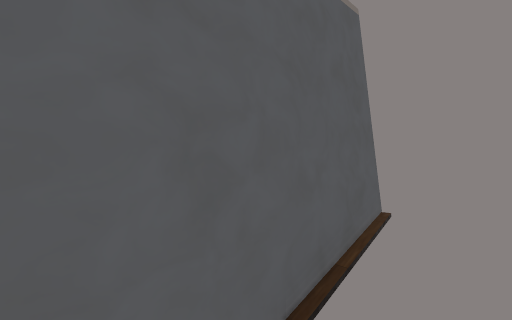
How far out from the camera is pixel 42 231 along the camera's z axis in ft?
2.163

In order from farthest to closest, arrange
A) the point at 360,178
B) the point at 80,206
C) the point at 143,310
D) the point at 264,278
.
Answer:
the point at 360,178
the point at 264,278
the point at 143,310
the point at 80,206

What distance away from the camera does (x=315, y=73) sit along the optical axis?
1.887m

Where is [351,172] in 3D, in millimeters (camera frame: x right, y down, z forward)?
(1067, 140, 2306)

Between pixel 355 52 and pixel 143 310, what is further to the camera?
pixel 355 52

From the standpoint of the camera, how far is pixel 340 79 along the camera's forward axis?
2245mm

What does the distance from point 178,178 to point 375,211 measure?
272.8 cm

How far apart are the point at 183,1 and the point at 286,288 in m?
1.839

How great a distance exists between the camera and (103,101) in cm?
78.8

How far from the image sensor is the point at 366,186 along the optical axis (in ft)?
8.503

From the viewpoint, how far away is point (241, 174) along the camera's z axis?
1.229 meters

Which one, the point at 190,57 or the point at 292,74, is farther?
the point at 292,74

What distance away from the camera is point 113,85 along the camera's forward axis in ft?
2.666

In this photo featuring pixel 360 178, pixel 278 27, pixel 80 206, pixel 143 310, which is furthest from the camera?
pixel 360 178

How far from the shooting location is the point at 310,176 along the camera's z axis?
1735 millimetres

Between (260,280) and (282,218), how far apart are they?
41.1 cm

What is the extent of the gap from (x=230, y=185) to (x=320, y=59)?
1556 millimetres

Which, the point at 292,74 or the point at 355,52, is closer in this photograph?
the point at 292,74

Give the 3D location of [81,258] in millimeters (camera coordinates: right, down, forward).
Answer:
(-608, 343, 719)

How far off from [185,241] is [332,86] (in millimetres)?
1950

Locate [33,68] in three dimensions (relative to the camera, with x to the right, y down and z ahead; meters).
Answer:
(-0.718, -0.295, 0.666)

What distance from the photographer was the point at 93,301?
2.411ft

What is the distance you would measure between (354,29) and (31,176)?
10.659 ft
